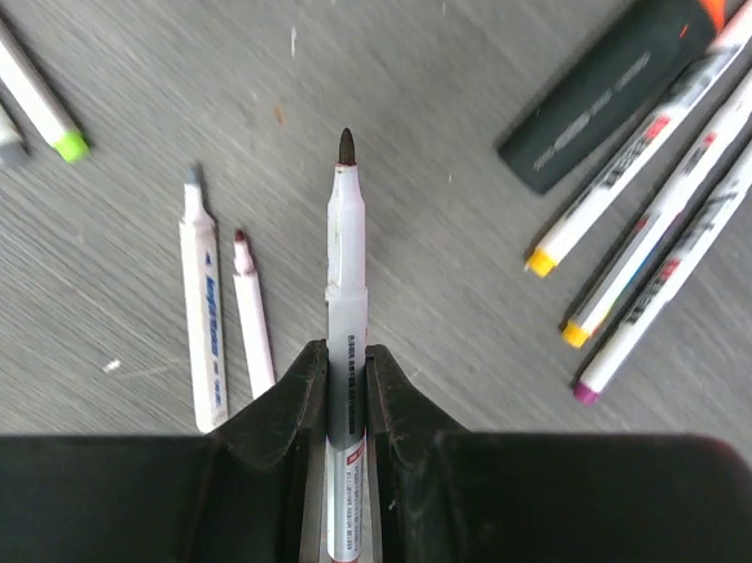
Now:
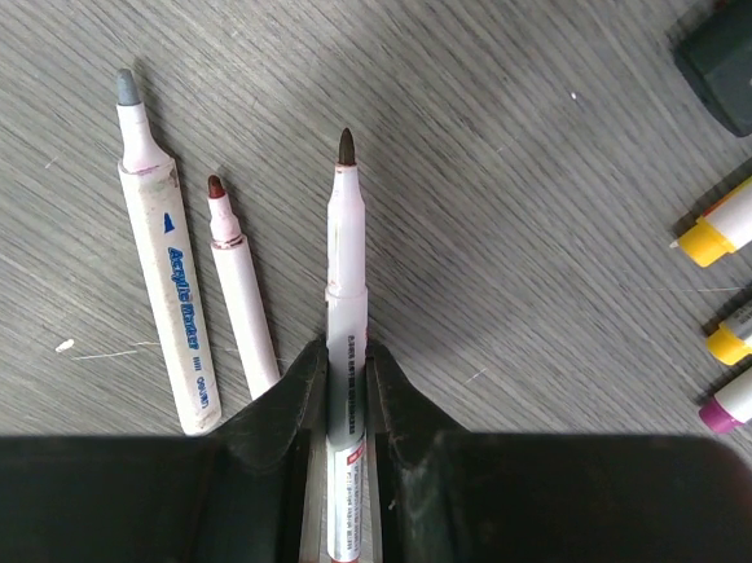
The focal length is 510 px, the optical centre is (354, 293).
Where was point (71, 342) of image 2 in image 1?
[118, 362]
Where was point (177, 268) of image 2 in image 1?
[210, 291]
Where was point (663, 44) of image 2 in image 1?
[492, 150]
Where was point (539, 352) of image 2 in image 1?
[456, 352]
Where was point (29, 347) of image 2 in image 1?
[83, 369]
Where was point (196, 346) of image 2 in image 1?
[216, 353]
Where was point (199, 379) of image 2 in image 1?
[216, 382]
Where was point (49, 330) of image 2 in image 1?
[103, 353]
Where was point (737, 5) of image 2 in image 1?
[520, 131]
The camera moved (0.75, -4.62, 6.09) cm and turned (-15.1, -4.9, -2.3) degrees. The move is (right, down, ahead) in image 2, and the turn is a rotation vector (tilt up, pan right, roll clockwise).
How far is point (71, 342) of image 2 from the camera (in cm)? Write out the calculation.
Match in image 1: (118, 362)
Lens distortion: small
Without the rotation = (118, 362) rotated by (15.1, 4.9, 2.3) degrees = (169, 218)
Parallax in y = 218 - 342 = -124 px
Pixels from centre = 218 - 293 = -75 px
Depth = (focal length × move down - pixels from centre × move ahead) / parallax = (510 × (-4.62) - (-75) × 6.09) / (-124) = (-2356.2 - (-456.75)) / (-124) = -1899.45 / (-124) = 15.3 cm
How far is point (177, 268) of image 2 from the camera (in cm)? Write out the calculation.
Match in image 1: (210, 291)
Lens distortion: small
Without the rotation = (210, 291) rotated by (15.1, 4.9, 2.3) degrees = (255, 150)
Parallax in y = 150 - 268 = -118 px
Pixels from centre = 150 - 293 = -143 px
Depth = (focal length × move down - pixels from centre × move ahead) / parallax = (510 × (-4.62) - (-143) × 6.09) / (-118) = (-2356.2 - (-870.87)) / (-118) = -1485.33 / (-118) = 12.6 cm
